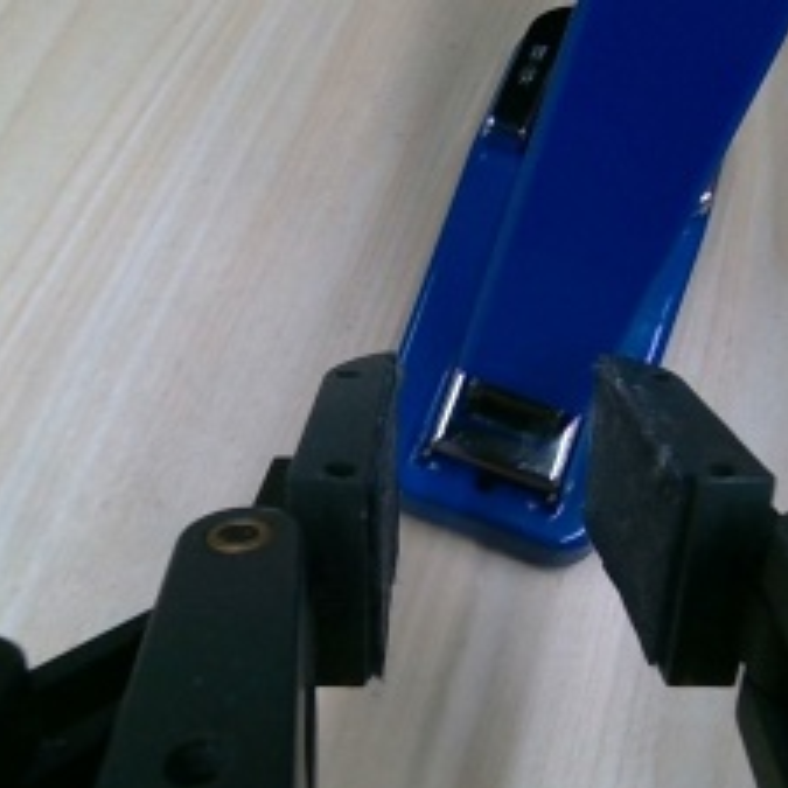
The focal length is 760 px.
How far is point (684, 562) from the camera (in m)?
0.077
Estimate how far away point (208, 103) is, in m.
0.185
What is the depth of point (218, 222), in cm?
17.3
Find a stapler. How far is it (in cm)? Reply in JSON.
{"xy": [576, 218], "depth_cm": 12.0}
